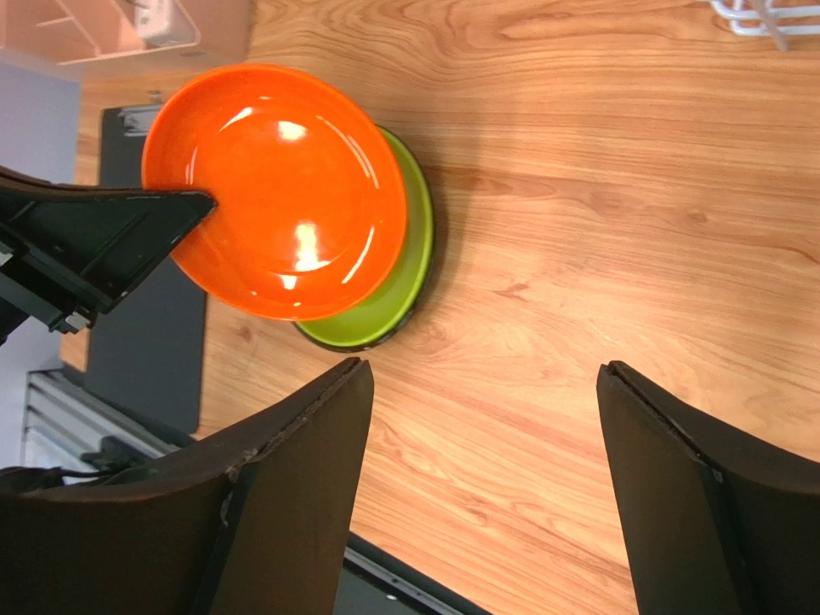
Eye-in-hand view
Question: Which side of the image centre is crowded by the orange round plate at (x=263, y=139), left or right?
Answer: Left

Question: If I push the orange round plate at (x=263, y=139) from its right side, will it move away from the centre or toward the centre of the photo?
Answer: Away from the centre

